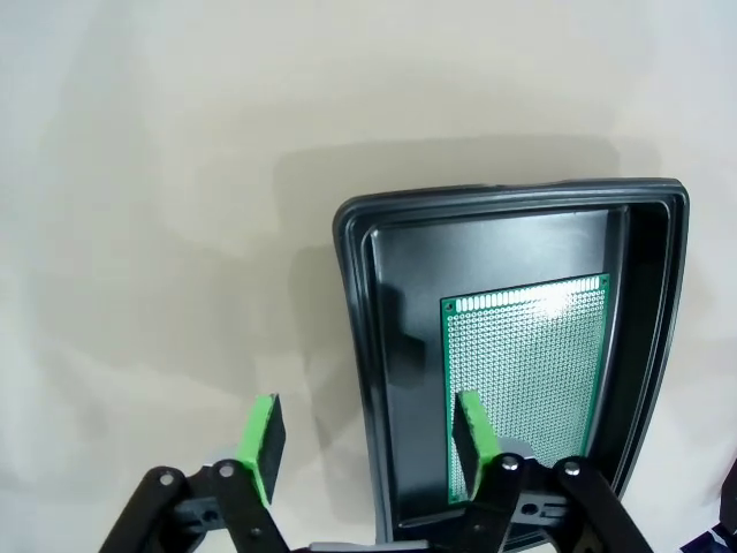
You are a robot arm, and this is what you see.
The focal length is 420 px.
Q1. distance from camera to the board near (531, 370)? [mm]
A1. 178

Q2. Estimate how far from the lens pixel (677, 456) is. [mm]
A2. 225

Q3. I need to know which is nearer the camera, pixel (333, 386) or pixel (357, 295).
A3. pixel (357, 295)

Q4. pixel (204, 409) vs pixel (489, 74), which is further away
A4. pixel (204, 409)

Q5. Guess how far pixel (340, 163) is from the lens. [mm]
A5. 142

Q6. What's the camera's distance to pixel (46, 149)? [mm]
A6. 126

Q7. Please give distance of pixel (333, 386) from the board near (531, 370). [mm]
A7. 90

